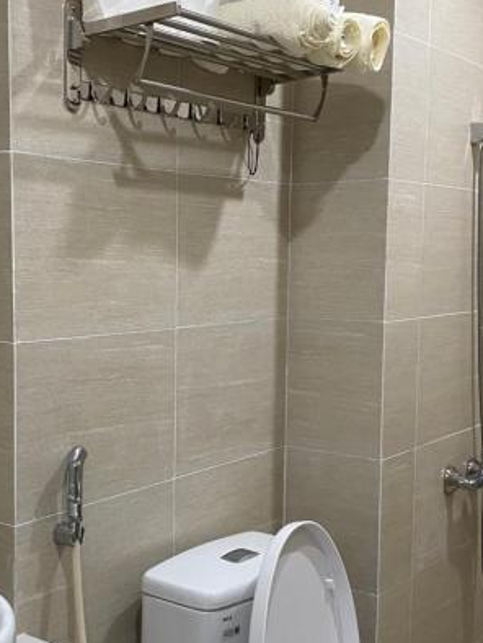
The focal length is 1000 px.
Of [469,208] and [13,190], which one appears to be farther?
[469,208]

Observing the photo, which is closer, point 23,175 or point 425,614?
point 23,175

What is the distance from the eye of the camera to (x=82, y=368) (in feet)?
5.89

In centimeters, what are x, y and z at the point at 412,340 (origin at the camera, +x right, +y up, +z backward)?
(40, -5, -239)

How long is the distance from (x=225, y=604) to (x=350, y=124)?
1.10 meters

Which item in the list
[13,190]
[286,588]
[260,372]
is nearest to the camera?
[13,190]

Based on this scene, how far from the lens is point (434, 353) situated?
2512 millimetres

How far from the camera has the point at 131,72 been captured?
1897 millimetres

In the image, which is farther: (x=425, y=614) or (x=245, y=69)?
(x=425, y=614)

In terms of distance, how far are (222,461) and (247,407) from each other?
0.15 meters

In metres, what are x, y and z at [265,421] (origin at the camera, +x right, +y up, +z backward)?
(0.05, -0.24, -2.35)

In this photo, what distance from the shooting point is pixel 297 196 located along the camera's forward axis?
2.38 metres

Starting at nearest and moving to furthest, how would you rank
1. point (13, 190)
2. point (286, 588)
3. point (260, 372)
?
1. point (13, 190)
2. point (286, 588)
3. point (260, 372)

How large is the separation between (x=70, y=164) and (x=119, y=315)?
0.98ft

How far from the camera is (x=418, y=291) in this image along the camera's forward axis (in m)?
2.41

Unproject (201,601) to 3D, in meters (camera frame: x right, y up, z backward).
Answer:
(-0.07, -0.52, -1.84)

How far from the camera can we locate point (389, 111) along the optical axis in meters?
2.26

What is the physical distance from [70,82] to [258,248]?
68 cm

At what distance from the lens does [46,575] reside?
1746 millimetres

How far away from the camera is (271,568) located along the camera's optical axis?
72.6 inches

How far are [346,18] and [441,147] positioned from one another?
0.62 m

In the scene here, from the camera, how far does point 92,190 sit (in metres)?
1.80

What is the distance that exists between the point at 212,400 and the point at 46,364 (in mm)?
525
